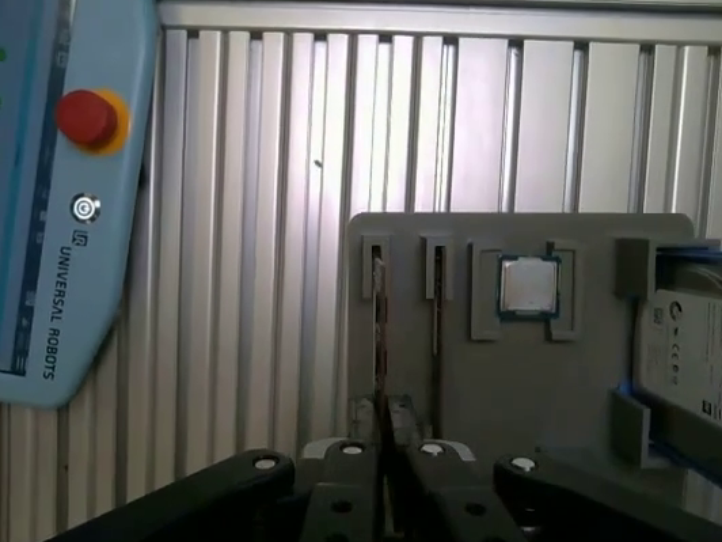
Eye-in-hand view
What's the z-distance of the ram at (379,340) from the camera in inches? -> 12.8
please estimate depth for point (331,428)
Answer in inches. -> 13.4
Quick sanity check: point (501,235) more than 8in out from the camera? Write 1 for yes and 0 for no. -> 1
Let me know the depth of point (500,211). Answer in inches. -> 13.1
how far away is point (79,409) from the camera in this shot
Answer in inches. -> 13.5
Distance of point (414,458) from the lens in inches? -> 4.7
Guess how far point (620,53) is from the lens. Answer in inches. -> 12.9
